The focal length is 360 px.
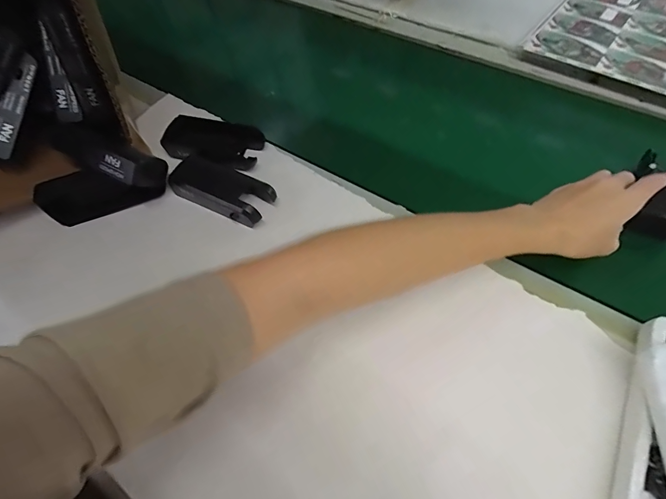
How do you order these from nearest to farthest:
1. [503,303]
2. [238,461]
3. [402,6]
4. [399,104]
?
[238,461] → [503,303] → [399,104] → [402,6]

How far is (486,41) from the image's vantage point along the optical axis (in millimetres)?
528

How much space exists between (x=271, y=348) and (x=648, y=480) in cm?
25.2

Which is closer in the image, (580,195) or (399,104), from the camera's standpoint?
(580,195)

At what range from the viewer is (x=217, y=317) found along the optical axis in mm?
185

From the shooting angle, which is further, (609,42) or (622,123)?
(609,42)

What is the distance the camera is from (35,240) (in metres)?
0.381

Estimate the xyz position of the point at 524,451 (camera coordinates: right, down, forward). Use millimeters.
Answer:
(135, 143, 252)

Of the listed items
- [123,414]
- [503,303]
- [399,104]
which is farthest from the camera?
[399,104]

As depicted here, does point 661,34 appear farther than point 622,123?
Yes

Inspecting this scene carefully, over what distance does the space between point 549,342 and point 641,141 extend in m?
0.290

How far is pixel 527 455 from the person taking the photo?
0.824 ft

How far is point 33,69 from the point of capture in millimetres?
357

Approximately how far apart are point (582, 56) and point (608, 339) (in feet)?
1.328

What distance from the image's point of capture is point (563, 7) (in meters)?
0.561

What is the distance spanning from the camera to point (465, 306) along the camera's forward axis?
0.912 feet

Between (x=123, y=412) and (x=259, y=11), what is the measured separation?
36.73 inches

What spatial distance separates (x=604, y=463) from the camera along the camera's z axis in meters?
0.238

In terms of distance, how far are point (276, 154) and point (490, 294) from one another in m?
0.265

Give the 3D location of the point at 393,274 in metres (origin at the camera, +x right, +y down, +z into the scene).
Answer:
(0.040, 0.016, 0.236)

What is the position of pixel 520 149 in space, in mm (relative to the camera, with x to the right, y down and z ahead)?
(223, -119, 424)

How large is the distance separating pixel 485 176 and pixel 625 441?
278mm

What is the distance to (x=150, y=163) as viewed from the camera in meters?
0.353
